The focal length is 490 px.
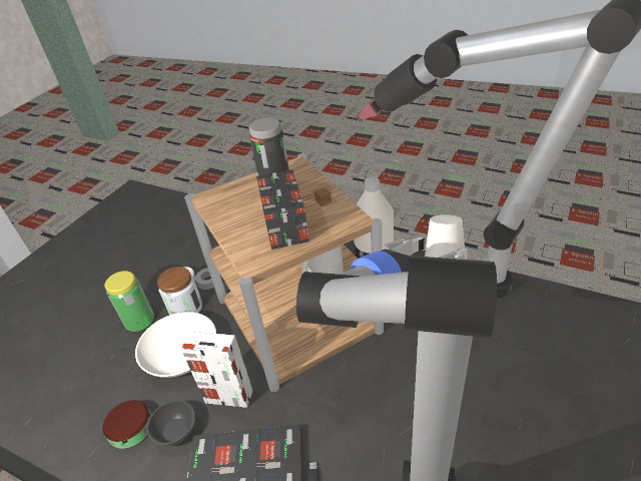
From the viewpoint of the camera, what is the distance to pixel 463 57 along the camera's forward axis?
839mm

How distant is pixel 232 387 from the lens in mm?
939

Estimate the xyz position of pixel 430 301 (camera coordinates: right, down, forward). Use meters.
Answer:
(0.095, 0.053, 0.424)

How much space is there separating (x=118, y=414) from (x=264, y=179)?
20.81 inches

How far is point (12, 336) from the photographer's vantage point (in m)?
1.19

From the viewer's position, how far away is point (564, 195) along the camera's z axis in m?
2.48

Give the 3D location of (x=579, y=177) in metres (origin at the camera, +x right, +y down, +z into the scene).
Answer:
(1.389, -0.335, 2.584)

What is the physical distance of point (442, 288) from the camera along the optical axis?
1.387 feet

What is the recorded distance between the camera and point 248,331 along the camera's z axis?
43.56 inches

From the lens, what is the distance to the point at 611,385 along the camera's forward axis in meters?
0.93

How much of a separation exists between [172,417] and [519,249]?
174.8 centimetres

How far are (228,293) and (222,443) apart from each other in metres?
0.38

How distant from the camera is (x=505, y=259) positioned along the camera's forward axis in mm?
1072

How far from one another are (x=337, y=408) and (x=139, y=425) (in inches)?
14.57

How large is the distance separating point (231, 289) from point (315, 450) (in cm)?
34.8

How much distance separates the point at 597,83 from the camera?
2.480ft

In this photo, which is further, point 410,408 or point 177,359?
point 177,359

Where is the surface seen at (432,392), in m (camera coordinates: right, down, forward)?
(0.119, 0.162, 0.519)

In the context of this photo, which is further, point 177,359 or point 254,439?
point 177,359

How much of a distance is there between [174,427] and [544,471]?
2.219 feet
